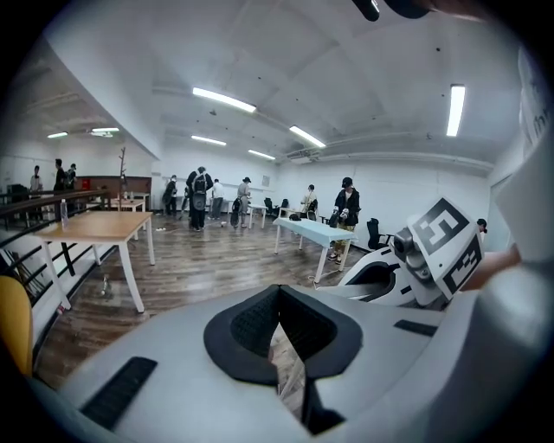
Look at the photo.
For the spot at (211, 228) and the spot at (337, 257), how much farther from the camera is the first?
(A) 0.4 m
(B) 0.7 m
B
For the spot at (292, 156) and the spot at (235, 136), how much farther from the camera is the first?
(A) 1.0 m
(B) 0.7 m
B
For the spot at (224, 212) and the spot at (370, 128), how much farther from the camera is the first?
(A) 1.4 m
(B) 0.6 m
(C) 3.0 m
(D) 6.4 m
C
What's the z-distance of the spot at (241, 154) from the camera?
(A) 15.3 m
(B) 5.5 m
(C) 25.6 m
(D) 9.2 m
B
Straight-line distance, the spot at (370, 128) to the spot at (235, 136)?
(A) 4.6 m
(B) 2.4 m
A
